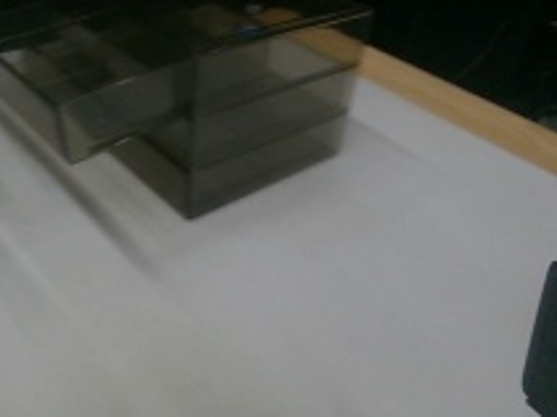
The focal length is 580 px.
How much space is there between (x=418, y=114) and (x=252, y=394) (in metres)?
0.295

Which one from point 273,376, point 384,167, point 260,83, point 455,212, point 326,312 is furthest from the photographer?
point 384,167

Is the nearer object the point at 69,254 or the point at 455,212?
the point at 69,254

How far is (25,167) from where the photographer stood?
36.5cm

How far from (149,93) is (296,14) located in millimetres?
159

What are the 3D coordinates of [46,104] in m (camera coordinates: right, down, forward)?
(-0.104, -0.047, 0.248)

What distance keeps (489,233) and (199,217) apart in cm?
17.4

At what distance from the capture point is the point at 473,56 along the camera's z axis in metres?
1.617

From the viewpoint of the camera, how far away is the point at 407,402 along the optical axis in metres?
0.261

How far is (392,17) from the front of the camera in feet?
5.024

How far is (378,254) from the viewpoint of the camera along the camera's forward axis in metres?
0.338

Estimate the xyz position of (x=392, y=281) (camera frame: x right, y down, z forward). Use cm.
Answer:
(6.0, 4.0, 32.2)

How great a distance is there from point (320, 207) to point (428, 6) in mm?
1242

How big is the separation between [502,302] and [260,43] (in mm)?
186

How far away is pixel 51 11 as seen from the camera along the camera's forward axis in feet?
1.435

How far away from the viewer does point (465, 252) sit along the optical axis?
350mm

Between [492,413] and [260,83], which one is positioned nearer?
[492,413]

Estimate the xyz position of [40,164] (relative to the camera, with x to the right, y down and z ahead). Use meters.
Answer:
(-0.159, -0.030, 0.368)

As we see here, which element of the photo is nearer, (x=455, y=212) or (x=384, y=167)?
(x=455, y=212)

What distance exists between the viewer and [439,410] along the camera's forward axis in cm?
26.0

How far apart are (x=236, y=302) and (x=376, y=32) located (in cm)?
141.0

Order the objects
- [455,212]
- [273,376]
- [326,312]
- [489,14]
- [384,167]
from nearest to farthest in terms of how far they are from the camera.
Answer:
[273,376] → [326,312] → [455,212] → [384,167] → [489,14]

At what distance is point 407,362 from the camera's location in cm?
27.9
